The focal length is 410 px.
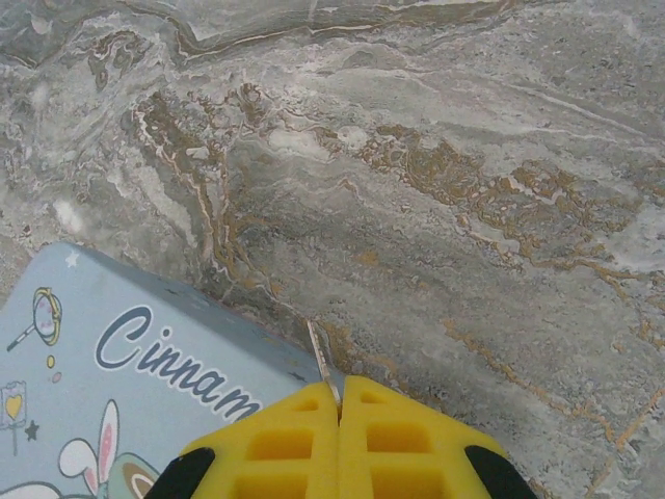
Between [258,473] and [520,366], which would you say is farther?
[520,366]

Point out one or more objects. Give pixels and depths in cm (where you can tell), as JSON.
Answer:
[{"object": "tin", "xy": [125, 394], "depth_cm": 12.0}, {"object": "key", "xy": [321, 360]}]

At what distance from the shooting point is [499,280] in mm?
171

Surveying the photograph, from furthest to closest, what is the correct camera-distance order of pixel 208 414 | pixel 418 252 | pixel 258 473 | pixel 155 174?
pixel 155 174
pixel 418 252
pixel 208 414
pixel 258 473

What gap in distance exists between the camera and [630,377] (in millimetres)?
149

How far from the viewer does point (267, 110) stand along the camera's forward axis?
0.231m

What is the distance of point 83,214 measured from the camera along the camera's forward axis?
0.825ft

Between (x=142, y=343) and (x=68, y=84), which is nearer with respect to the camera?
(x=142, y=343)

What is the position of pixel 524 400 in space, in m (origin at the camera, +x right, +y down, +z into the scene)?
(0.074, 0.059, 0.157)

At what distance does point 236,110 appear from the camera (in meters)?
0.238

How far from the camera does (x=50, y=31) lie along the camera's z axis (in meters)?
0.314

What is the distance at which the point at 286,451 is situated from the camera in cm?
7.4

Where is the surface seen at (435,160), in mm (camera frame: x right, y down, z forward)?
(49, -43, 194)

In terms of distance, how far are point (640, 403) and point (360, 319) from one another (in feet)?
0.360

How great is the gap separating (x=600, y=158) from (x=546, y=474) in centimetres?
13.0

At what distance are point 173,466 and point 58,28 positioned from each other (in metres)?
0.375

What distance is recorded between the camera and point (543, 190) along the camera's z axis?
0.176 m

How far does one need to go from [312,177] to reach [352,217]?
33 mm
